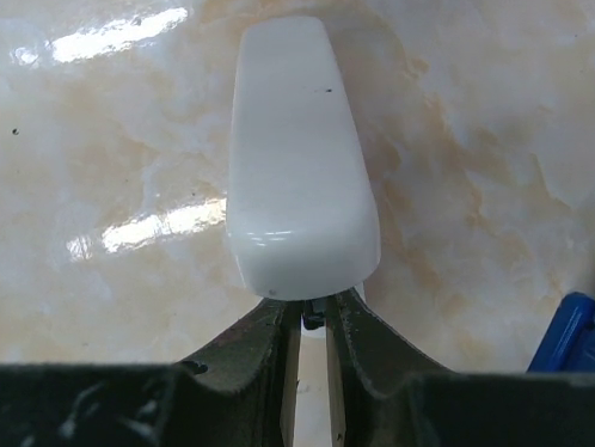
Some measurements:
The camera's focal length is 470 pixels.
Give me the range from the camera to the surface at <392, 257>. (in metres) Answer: 0.182 metres
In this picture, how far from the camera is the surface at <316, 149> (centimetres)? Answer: 9.4 centimetres
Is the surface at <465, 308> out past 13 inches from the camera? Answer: no
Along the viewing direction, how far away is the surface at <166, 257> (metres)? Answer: 0.185 metres
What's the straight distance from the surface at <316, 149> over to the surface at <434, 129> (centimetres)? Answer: 10.0 centimetres
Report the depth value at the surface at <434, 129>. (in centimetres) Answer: 17.8 centimetres
